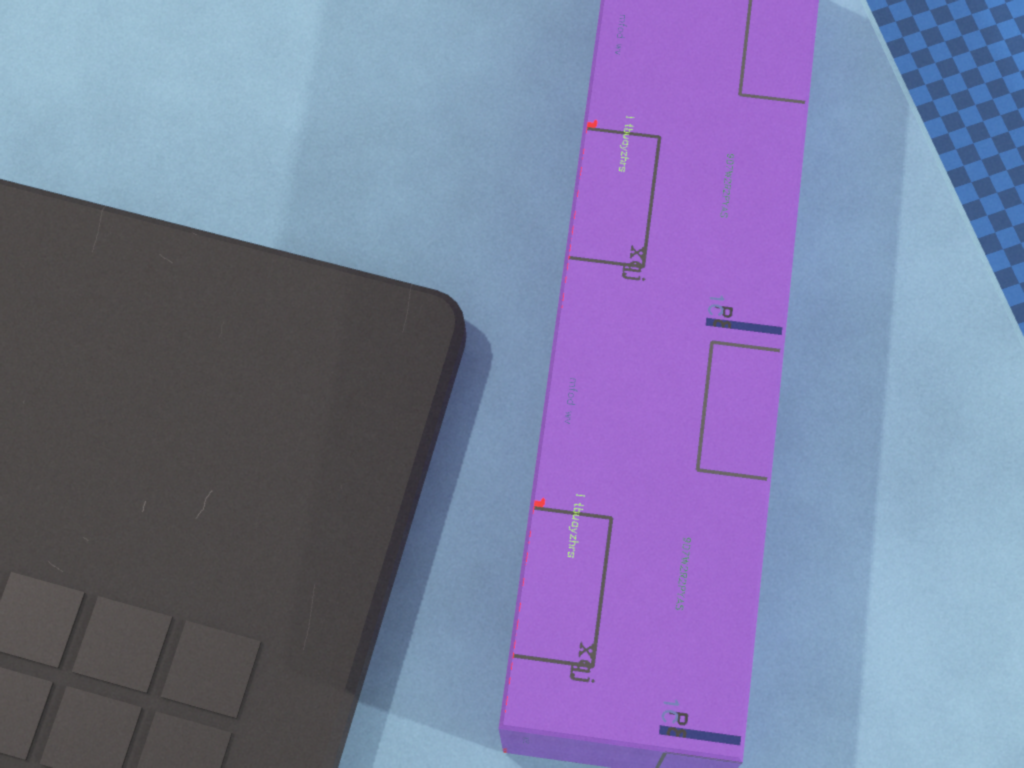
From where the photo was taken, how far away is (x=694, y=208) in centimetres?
36.8

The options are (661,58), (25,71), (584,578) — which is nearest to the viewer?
(584,578)

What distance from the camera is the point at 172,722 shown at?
0.366m

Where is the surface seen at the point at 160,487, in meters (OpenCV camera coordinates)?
(-0.073, 0.022, 0.382)

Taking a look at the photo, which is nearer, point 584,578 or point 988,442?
point 584,578

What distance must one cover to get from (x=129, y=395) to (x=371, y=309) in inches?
2.14

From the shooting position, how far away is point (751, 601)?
0.343m

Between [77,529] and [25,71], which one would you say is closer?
[77,529]

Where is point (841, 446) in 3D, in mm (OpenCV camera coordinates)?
(71, 13, 394)

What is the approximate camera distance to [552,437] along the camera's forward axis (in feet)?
1.161

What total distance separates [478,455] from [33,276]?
4.09 inches

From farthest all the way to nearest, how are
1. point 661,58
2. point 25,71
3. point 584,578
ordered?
point 25,71 > point 661,58 > point 584,578

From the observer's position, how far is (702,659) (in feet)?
1.116

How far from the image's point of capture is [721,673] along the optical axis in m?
0.339

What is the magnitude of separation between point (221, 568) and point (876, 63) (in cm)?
18.8

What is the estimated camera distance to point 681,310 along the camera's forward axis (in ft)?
1.186

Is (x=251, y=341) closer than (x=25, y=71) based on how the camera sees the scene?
Yes

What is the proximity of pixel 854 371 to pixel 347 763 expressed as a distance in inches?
5.40

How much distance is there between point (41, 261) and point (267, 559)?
84 millimetres

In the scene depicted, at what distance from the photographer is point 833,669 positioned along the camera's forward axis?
38.0cm

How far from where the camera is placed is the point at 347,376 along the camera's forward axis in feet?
1.274

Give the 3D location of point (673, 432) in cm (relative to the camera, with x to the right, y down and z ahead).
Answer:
(3.1, 0.9, 35.4)

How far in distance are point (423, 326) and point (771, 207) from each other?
0.257ft
